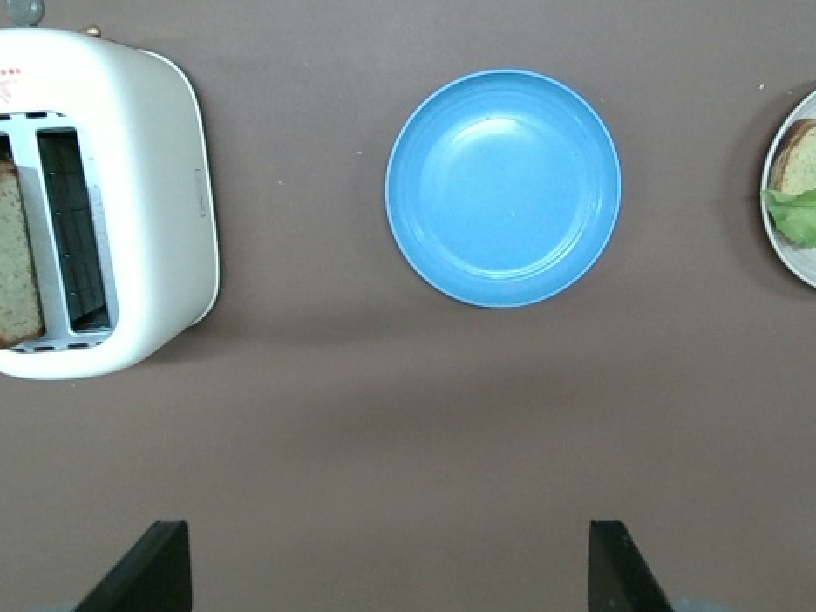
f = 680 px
Q: how wide would u say the blue plate at column 504, row 180 is
A. 13.3 centimetres
B. 19.8 centimetres
A: B. 19.8 centimetres
Q: distance camera the blue plate at column 504, row 180
A. 58.2 centimetres
B. 292.7 centimetres
C. 170.8 centimetres
D. 99.7 centimetres
A: A. 58.2 centimetres
Q: What's the camera's distance to the toaster at column 93, row 115?
A. 41.1 centimetres
B. 27.9 centimetres
A: A. 41.1 centimetres
